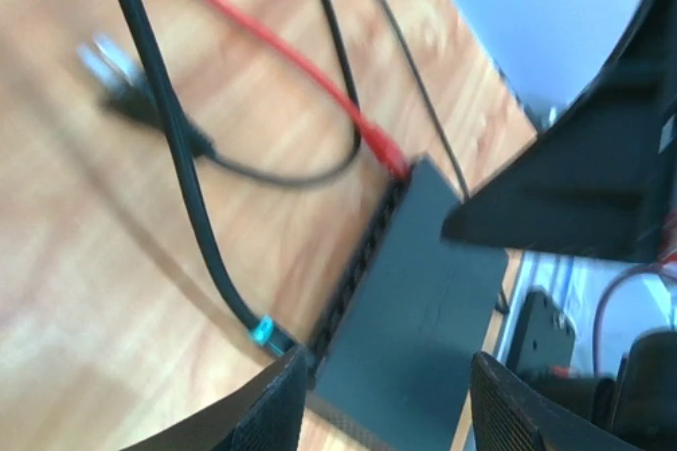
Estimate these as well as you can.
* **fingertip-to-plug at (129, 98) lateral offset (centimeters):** 10 left
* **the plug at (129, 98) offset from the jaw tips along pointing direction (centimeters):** 11
